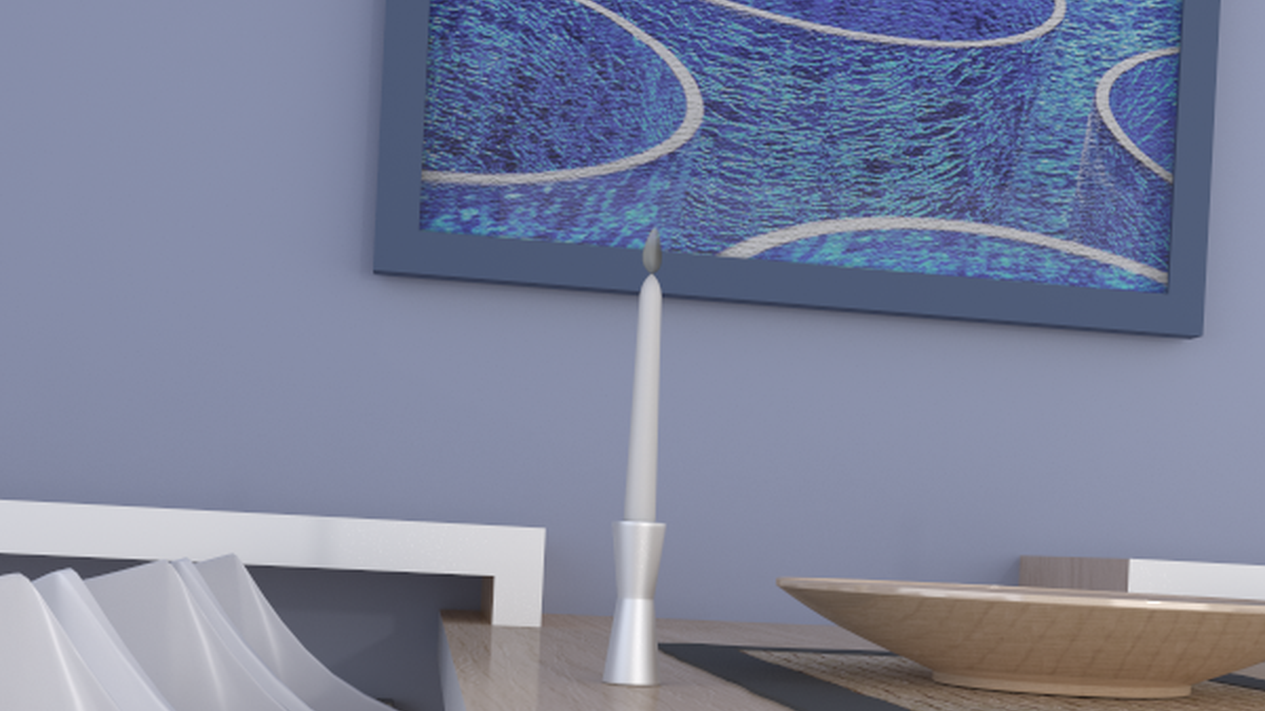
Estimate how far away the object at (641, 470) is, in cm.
142.3
